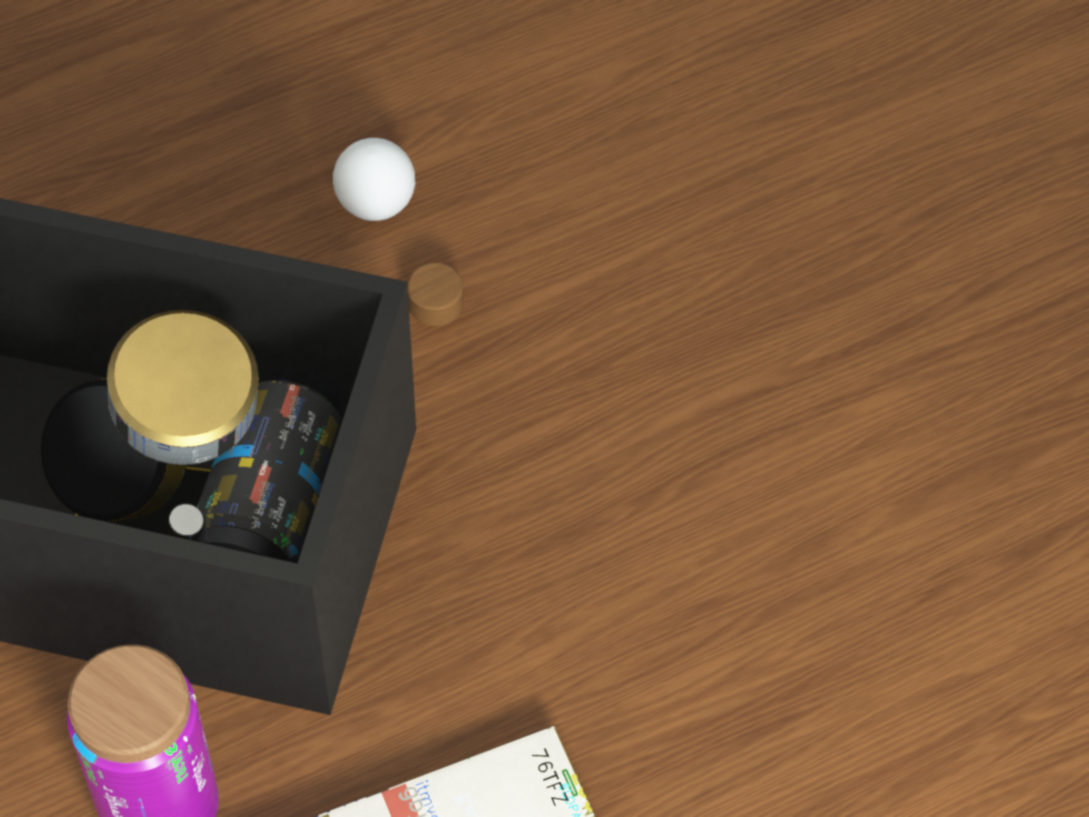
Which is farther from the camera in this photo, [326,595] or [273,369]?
[273,369]

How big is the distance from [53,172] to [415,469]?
331 mm

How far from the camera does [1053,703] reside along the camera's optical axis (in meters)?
1.617

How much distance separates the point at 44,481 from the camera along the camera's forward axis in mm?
1682

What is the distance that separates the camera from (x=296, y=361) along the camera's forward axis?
1646mm

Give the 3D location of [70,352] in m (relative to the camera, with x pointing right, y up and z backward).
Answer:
(-0.296, 0.035, -1.703)

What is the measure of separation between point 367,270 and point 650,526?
25.8 cm

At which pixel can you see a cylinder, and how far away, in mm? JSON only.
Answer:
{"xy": [436, 294], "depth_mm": 1731}

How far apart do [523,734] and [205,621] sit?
0.670 ft

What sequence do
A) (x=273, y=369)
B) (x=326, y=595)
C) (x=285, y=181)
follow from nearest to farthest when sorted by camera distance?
(x=326, y=595) → (x=273, y=369) → (x=285, y=181)

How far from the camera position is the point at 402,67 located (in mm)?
1849

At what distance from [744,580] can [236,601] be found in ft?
1.081

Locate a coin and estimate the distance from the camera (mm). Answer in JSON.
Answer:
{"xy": [186, 520], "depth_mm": 1538}

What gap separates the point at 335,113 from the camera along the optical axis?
1.829 meters

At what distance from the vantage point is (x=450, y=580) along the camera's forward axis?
1.654 metres

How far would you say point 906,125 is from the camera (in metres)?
1.828

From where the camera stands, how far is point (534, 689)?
1618mm

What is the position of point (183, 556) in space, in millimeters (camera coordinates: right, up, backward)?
(-194, -80, -1470)

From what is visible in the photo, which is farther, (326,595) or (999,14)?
(999,14)
